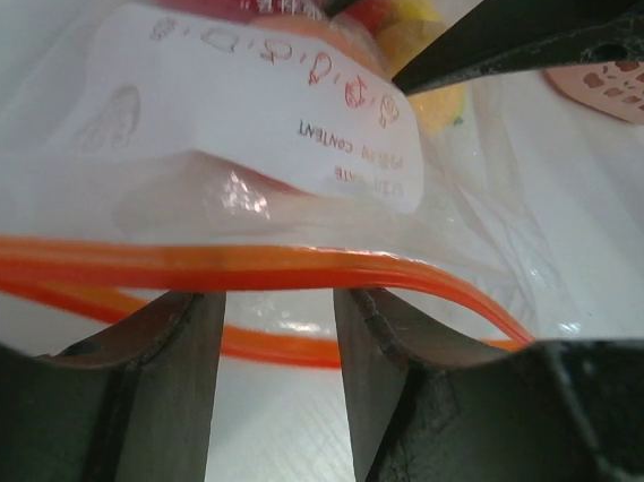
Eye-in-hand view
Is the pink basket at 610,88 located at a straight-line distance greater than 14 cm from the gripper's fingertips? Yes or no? yes
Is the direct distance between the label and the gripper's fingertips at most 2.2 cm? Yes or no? no
